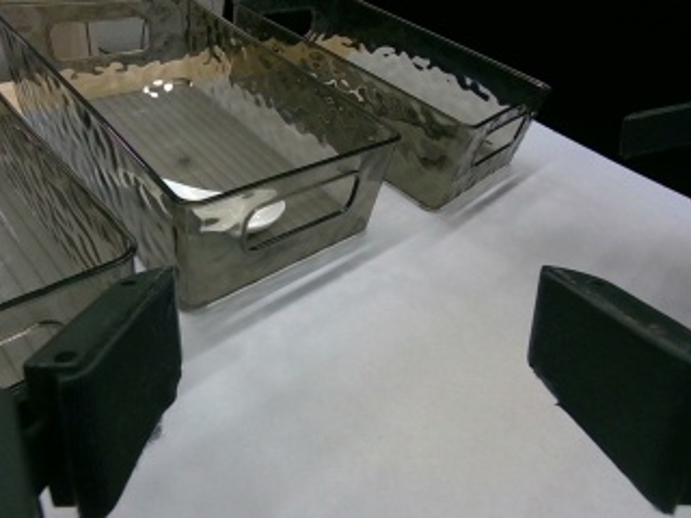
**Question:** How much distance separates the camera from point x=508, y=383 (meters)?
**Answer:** The camera is separated from point x=508, y=383 by 0.266 m.

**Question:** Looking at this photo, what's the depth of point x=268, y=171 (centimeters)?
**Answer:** From the lens, point x=268, y=171 is about 35.9 cm away.

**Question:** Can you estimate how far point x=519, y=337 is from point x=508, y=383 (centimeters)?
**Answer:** Point x=508, y=383 and point x=519, y=337 are 3.9 cm apart.

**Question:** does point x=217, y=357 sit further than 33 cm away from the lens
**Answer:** nope

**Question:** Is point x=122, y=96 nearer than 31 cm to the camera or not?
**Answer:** nope

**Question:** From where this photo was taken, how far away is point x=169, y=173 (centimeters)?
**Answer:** Measured from the camera, point x=169, y=173 is 33.2 cm away.

